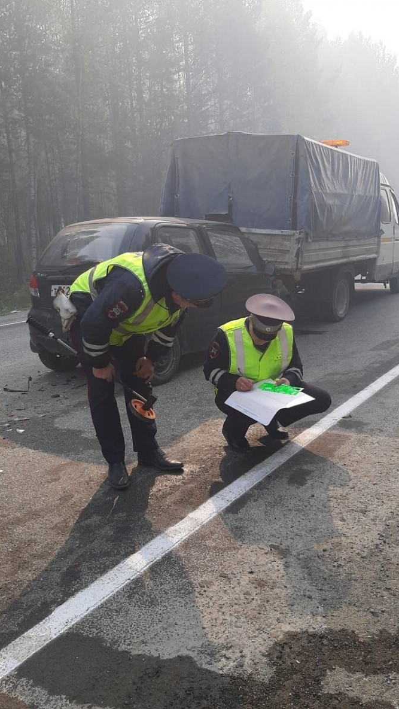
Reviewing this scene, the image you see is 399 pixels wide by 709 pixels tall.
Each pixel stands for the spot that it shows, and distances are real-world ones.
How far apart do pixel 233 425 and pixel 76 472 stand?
3.71ft

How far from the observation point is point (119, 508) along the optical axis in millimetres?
3521

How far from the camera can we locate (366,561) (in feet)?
9.45

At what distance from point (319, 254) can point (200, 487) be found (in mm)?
6304

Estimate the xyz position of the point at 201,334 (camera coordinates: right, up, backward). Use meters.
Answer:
(0.03, 0.22, -6.79)

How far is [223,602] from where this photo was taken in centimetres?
259

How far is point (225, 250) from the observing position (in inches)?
288

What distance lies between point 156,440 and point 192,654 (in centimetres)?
251

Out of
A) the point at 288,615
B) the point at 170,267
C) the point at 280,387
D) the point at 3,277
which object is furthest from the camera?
the point at 3,277

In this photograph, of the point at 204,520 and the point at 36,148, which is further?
the point at 36,148

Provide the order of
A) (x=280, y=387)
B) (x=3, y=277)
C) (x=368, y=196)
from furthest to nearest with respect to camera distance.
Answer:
(x=3, y=277)
(x=368, y=196)
(x=280, y=387)

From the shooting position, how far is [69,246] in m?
6.32

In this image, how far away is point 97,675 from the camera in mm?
2186

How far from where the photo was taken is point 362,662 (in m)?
2.22

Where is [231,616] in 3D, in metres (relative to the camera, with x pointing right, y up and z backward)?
(0.13, -1.09, -2.50)

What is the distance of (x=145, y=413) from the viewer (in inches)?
157

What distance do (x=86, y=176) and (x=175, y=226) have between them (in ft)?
73.0

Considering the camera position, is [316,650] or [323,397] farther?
[323,397]

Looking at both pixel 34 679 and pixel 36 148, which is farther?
pixel 36 148

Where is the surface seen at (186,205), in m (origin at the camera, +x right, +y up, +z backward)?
(-0.21, 2.43, -9.83)

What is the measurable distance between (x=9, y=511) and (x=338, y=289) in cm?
798

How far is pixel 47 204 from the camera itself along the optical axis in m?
31.0

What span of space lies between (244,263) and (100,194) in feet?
87.0
